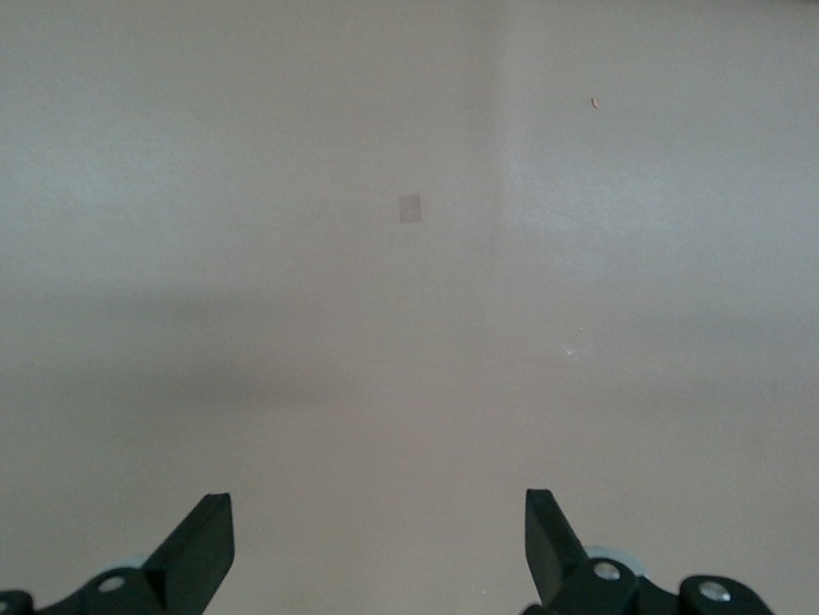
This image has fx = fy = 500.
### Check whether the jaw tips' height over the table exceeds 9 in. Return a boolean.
true

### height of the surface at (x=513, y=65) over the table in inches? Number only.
0.0

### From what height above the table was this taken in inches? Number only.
21.7

